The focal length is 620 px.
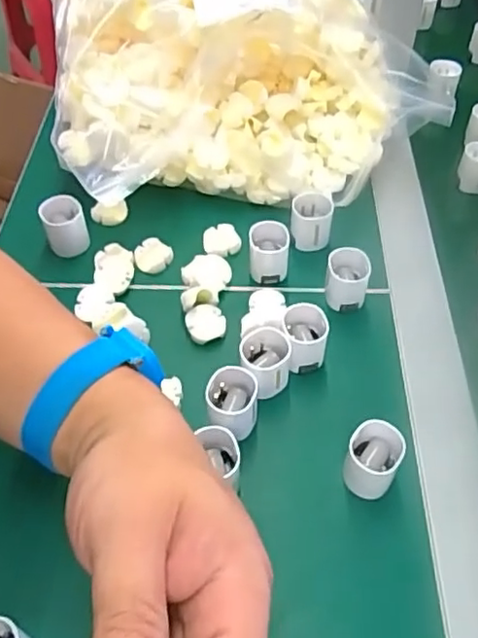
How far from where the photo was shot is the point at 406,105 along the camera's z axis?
44.8 cm

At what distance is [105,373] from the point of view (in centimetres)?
28.1

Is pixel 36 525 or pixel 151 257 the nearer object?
pixel 36 525

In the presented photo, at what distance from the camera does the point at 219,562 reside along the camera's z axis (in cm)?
21.4

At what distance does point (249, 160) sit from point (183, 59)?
9.4 centimetres

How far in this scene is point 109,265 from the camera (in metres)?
0.445

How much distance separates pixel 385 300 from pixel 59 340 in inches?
9.66

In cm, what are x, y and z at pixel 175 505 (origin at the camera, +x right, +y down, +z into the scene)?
(-2.1, 6.2, 22.1)

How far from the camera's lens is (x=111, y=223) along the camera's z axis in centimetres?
48.5

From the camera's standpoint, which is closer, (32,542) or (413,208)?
(32,542)

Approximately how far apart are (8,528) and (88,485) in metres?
0.164

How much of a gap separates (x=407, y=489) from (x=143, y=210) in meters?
0.284

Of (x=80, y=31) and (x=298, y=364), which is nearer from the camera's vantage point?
(x=298, y=364)

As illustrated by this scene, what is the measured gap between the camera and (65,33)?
0.474m

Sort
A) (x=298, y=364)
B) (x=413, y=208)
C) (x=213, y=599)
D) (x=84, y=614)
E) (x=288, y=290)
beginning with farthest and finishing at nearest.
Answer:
(x=413, y=208) → (x=288, y=290) → (x=298, y=364) → (x=84, y=614) → (x=213, y=599)

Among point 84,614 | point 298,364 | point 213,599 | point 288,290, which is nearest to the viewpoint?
point 213,599

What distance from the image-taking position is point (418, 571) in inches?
13.08

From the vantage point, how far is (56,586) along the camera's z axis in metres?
0.350

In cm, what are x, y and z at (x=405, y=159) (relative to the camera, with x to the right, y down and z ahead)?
(13.8, -13.3, 49.6)

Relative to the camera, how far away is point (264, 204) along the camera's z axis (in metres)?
0.490

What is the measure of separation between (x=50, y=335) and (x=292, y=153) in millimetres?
260

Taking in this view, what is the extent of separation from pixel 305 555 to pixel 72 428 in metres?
0.154

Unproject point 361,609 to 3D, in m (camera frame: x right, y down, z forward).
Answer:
(0.062, 0.144, 0.326)
